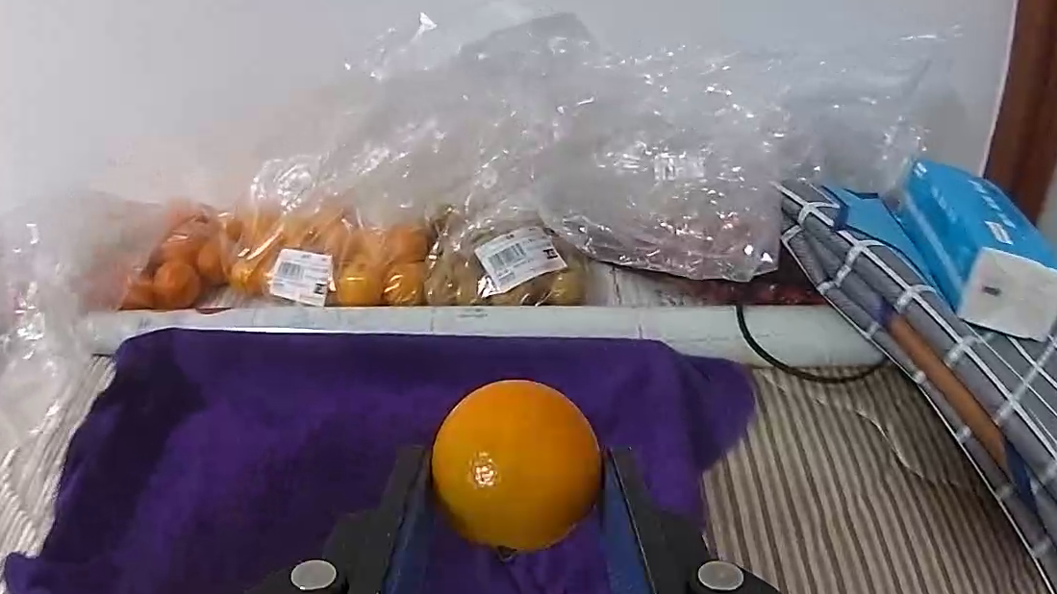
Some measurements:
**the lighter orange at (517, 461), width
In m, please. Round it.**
The lighter orange at (517, 461): about 0.03 m.

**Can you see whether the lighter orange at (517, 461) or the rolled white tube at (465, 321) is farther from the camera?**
The more distant is the rolled white tube.

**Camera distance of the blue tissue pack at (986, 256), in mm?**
Depth: 278 mm.

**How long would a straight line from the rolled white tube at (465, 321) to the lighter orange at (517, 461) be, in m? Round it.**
About 0.25 m, straight-line.

